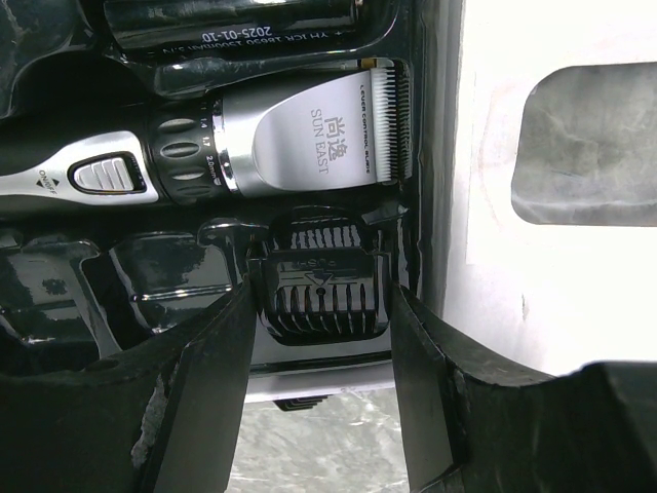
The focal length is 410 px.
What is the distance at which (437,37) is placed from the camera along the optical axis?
4.05 inches

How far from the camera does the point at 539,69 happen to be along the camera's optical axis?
9.9 centimetres

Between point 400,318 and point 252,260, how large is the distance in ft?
0.179

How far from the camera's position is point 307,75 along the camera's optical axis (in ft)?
0.399

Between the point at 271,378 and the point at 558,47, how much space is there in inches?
5.94

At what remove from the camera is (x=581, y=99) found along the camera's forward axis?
16.8 centimetres

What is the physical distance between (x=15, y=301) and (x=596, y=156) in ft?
0.856

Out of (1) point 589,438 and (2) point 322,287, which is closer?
(1) point 589,438

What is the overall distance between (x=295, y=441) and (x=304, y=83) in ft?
0.846

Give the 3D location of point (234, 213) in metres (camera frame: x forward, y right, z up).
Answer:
(0.139, -0.035, 0.011)

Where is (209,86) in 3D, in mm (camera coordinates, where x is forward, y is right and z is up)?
(115, -36, 45)

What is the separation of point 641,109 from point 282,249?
163 millimetres

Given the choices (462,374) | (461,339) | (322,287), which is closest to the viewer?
(462,374)

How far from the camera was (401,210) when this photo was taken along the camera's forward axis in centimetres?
13.8

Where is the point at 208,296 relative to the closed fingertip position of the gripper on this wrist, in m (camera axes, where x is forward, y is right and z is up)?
(0.018, -0.048, -0.003)

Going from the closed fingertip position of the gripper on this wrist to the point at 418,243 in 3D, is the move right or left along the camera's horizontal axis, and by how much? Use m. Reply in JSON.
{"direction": "right", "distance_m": 0.034}

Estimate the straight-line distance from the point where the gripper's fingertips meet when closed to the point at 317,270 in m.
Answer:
0.011

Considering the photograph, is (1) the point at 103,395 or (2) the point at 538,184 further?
(2) the point at 538,184

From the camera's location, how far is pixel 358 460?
309 mm

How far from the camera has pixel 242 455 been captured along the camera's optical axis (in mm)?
301

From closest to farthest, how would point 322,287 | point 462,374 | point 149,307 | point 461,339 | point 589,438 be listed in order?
point 589,438 < point 462,374 < point 461,339 < point 322,287 < point 149,307

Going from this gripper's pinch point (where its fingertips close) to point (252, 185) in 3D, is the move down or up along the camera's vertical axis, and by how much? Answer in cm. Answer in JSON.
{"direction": "up", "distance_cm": 3.8}

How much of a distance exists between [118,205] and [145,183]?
16 millimetres

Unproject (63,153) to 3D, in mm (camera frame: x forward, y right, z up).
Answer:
(123, -84, 28)

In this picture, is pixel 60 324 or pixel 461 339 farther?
pixel 60 324

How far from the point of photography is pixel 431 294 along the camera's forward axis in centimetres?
14.8

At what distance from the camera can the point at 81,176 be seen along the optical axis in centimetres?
12.6
